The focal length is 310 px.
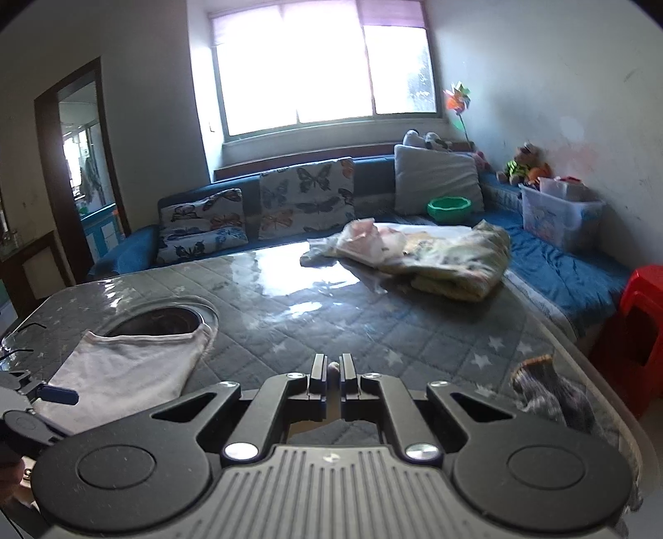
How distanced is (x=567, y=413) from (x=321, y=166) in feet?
6.023

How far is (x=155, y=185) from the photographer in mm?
1901

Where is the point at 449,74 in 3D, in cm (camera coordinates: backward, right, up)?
(-204.4, 101.8, 184.2)

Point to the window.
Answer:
[323,66]

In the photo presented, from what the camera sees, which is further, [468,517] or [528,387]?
[528,387]

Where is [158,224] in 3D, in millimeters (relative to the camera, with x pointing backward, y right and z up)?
(-1956, -1266, 462)

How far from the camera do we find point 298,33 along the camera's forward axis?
6.696 ft

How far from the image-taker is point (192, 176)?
192.4 cm

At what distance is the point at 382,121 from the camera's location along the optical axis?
2.385 metres

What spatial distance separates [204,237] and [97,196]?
2.910 m

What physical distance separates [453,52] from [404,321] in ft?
8.666

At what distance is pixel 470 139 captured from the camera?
2.077m

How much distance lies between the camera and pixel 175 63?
1.497 m

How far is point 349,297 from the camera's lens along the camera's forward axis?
18.06 inches

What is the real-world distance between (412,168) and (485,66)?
1.015 metres

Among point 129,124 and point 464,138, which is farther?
point 464,138

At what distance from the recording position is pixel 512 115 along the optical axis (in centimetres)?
148.3
